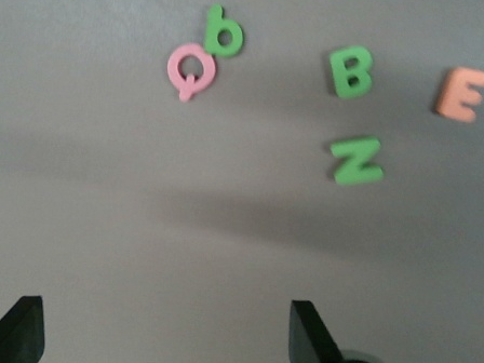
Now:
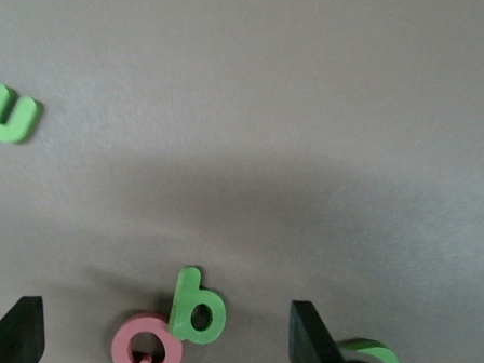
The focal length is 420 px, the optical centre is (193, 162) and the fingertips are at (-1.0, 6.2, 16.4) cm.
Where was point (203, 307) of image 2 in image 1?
[225, 30]
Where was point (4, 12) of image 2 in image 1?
out of view
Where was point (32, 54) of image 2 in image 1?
out of view
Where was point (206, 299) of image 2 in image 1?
[227, 25]
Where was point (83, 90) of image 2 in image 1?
out of view
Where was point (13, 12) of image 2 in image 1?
out of view
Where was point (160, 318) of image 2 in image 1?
[197, 43]
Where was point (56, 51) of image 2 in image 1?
out of view
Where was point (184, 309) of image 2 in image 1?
[212, 32]
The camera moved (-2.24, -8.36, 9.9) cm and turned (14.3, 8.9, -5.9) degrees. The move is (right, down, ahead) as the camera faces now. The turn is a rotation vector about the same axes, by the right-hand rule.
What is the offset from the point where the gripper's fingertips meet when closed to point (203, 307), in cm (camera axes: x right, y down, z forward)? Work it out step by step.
In image 1: (225, 30)
Lens distortion: small
Without the rotation = (225, 30) rotated by (-14.3, -8.9, 5.9) degrees = (167, 140)
Shift in y = 140 − 307 = -167 px
Pixels from centre = 140 − 162 = -22 px
Depth = (focal length × move down − pixels from centre × move ahead) ÷ shift = (420 × (-8.36) − (-22) × 9.9) ÷ (-167) = (-3511.2 − (-217.8)) ÷ (-167) = -3293.4 ÷ (-167) = 19.7 cm
Right of the camera = (x − centre x) × depth ÷ focal length = (203 − 193) × 19.7 ÷ 420 = 0.5 cm
Down from the camera = (y − centre y) × depth ÷ focal length = (307 − 162) × 19.7 ÷ 420 = 6.8 cm
Offset = (right, down, depth) − fingertips = (0.5, 6.8, 19.7) − (-1.0, 6.2, 16.4) = (1.5, 0.6, 3.3) cm
Between the fingers? no
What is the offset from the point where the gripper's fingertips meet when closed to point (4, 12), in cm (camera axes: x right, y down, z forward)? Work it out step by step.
In image 1: out of view, so can't triangulate
Depth ≈ 20.7 cm
Right of the camera = (x − centre x) × depth ÷ focal length = (4 − 193) × 20.7 ÷ 420 = -9.3 cm
Down from the camera = (y − centre y) × depth ÷ focal length = (12 − 162) × 20.7 ÷ 420 = -7.4 cm
Offset = (right, down, depth) − fingertips = (-9.3, -7.4, 20.7) − (-1.0, 6.2, 16.4) = (-8.3, -13.6, 4.3) cm
Between the fingers? no
